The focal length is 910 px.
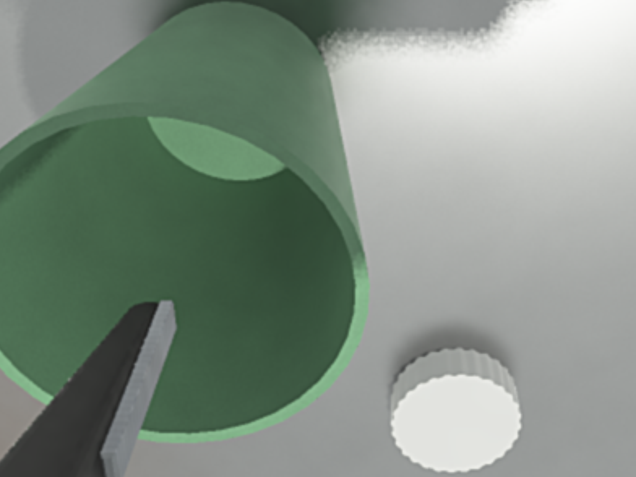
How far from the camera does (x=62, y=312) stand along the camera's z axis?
0.234 meters

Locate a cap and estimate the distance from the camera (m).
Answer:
(455, 411), 0.336 m

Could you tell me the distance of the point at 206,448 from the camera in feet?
1.222

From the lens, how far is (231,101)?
0.189 m

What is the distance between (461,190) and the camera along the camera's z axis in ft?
0.998

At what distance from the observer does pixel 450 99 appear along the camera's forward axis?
28.7 cm

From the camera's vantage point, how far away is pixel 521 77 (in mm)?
281

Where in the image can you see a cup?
(177, 226)

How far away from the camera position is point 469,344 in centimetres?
33.8

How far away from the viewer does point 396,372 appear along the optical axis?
13.66 inches
